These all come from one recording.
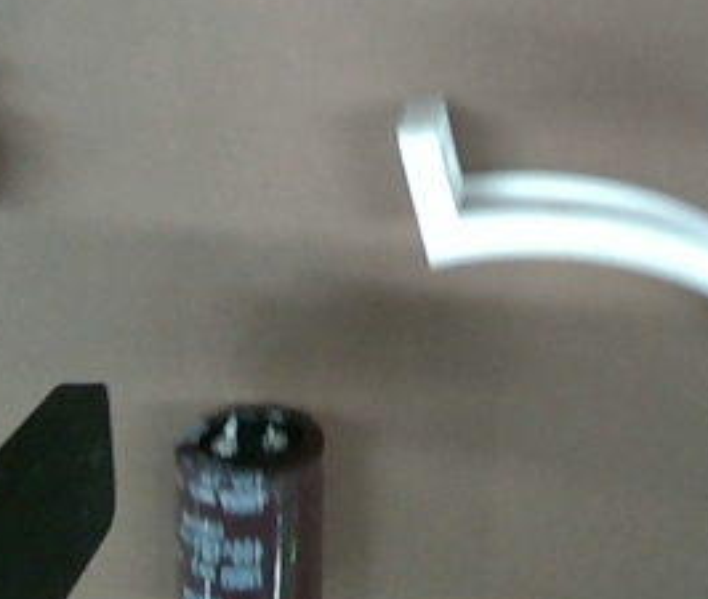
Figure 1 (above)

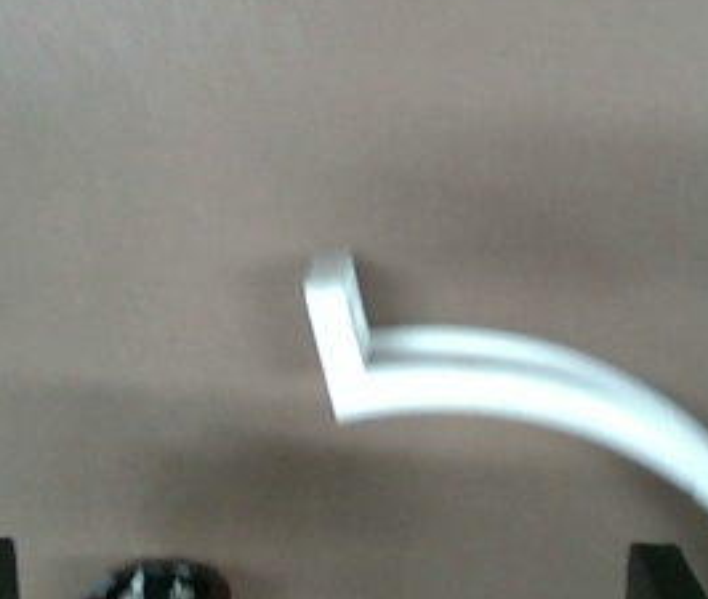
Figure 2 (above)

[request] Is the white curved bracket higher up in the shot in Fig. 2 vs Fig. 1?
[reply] no
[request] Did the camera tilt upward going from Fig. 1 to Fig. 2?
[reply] yes
